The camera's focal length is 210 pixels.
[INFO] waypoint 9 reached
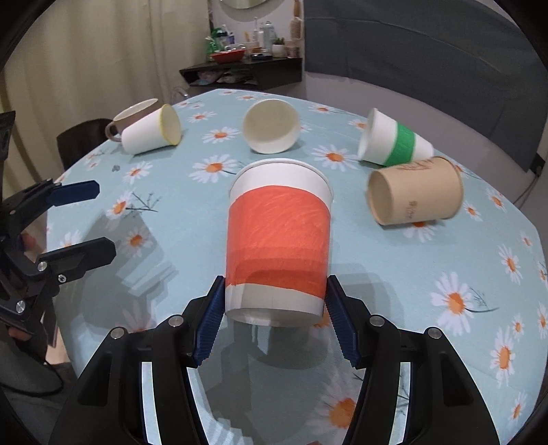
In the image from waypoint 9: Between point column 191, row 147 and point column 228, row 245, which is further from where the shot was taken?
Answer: Point column 191, row 147.
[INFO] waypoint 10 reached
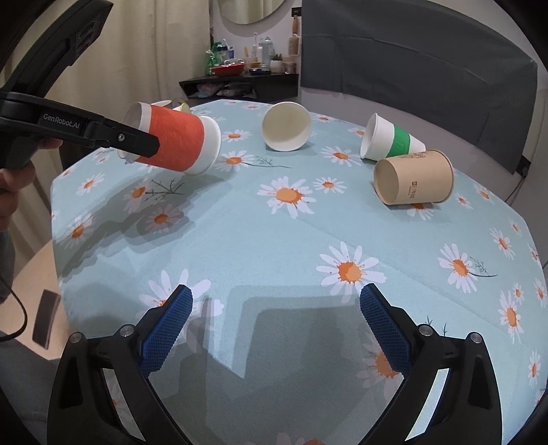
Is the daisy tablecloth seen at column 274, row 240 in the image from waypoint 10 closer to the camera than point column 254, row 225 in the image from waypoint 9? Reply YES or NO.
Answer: NO.
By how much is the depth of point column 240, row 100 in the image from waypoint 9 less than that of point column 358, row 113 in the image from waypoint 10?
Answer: 38.3 cm.
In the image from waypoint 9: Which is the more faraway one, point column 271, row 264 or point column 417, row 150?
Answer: Point column 417, row 150.
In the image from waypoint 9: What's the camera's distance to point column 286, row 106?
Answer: 22.4 cm.
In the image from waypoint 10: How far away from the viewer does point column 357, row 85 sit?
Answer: 74.1 cm.
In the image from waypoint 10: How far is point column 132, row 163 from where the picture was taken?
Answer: 28.5 cm.
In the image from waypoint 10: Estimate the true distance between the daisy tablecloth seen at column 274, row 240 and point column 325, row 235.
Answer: 4.4 cm.
